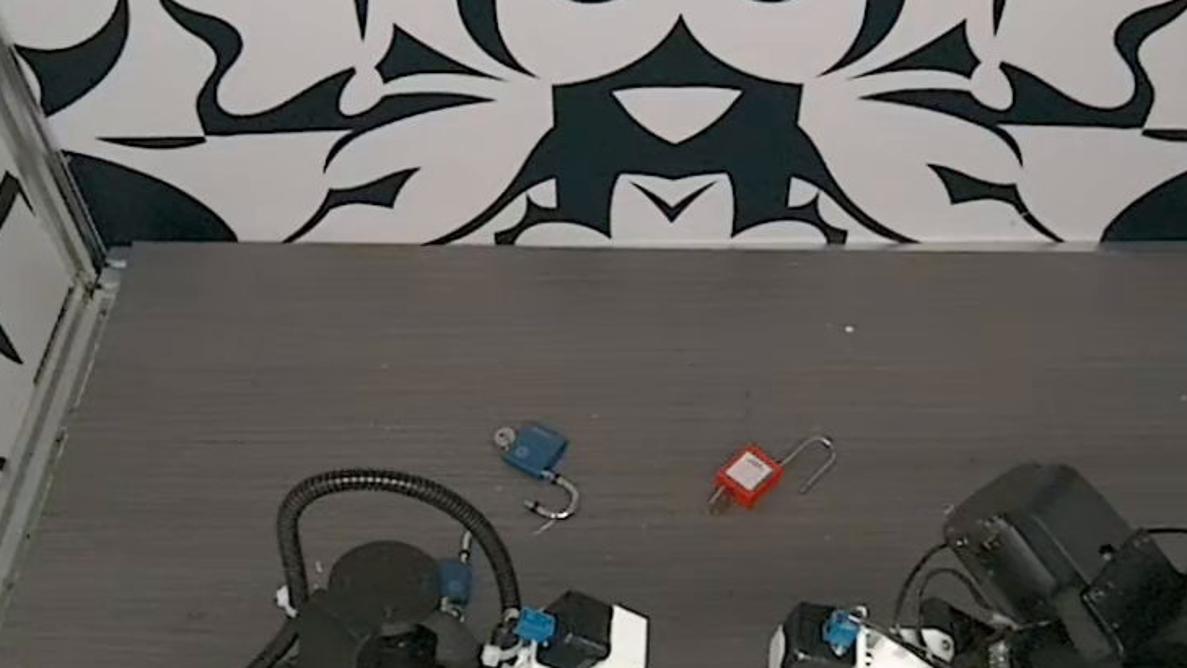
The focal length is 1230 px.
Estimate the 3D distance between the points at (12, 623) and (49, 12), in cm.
52.1
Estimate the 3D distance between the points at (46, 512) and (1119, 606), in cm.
87.7
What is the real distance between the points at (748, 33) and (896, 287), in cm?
33.0
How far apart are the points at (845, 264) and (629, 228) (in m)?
0.228
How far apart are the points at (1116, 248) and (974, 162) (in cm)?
18.6
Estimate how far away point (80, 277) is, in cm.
128.1
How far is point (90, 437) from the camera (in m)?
1.126
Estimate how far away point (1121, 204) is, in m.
1.253
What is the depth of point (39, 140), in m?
1.156
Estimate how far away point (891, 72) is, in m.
1.127
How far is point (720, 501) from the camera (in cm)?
103.8
